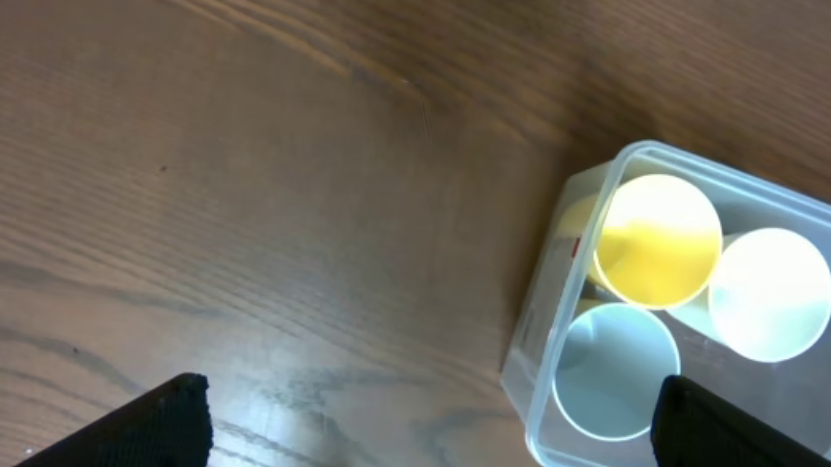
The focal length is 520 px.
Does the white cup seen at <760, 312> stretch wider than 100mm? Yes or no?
No.
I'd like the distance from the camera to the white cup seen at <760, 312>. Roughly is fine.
0.29m.
